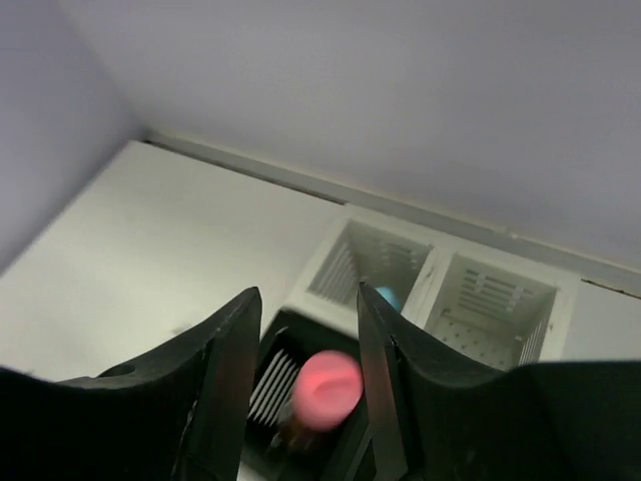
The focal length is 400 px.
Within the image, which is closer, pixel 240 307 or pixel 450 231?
pixel 240 307

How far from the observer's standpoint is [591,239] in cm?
40.4

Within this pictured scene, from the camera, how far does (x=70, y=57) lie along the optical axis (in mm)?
573

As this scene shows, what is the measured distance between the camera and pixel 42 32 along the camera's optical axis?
1.748ft

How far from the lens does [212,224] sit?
541 mm

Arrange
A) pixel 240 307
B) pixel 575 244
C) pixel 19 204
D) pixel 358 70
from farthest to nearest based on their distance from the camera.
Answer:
1. pixel 19 204
2. pixel 575 244
3. pixel 358 70
4. pixel 240 307

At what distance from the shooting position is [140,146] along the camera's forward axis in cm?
67.0

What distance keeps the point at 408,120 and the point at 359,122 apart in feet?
0.202

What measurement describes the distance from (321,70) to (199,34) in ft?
0.539

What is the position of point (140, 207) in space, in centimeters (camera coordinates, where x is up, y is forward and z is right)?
(5.3, 58.7, -27.1)

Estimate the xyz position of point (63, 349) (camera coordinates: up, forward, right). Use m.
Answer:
(-0.129, 0.479, -0.317)

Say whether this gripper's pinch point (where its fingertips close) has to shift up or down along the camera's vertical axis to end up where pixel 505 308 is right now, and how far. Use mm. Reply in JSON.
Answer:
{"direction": "down", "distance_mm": 34}

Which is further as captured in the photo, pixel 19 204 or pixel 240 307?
pixel 19 204

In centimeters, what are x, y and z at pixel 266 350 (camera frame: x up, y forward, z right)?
(-7.8, 29.0, -4.1)

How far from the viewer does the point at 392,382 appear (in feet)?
0.223

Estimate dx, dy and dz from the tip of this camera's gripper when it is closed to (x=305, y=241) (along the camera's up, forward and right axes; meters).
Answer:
(0.022, 0.348, -0.015)

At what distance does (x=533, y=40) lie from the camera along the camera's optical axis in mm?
283

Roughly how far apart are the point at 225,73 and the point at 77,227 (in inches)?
12.86

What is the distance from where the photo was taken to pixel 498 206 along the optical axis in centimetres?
43.6

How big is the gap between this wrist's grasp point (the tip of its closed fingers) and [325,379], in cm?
11.6

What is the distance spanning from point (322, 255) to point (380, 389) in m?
0.244

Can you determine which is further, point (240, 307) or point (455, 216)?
point (455, 216)

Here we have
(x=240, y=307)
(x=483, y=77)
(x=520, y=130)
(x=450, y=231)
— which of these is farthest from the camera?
(x=450, y=231)

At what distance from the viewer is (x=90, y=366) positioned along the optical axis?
0.459 meters

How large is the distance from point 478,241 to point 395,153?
0.141 m

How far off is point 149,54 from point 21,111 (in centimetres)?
19.5

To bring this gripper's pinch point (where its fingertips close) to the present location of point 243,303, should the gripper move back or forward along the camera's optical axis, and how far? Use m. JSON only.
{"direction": "back", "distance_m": 0.027}
